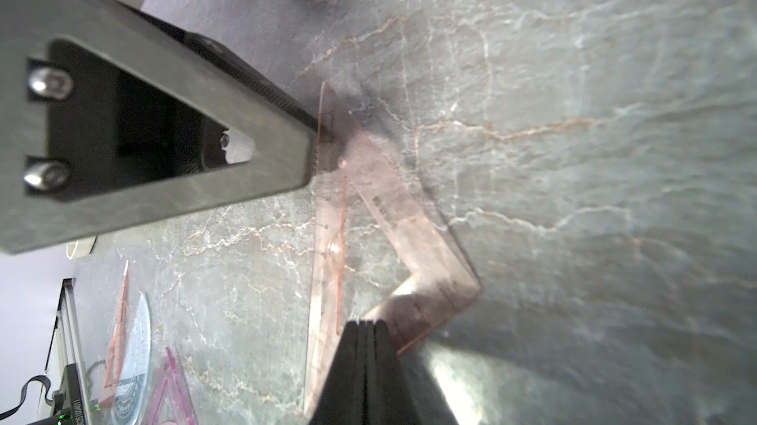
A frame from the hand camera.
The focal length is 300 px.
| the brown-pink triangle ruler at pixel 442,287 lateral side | right |
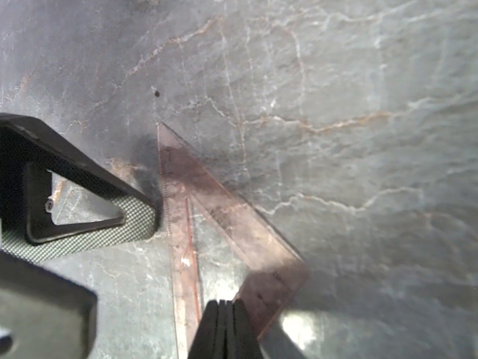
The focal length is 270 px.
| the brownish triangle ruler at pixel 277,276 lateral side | right |
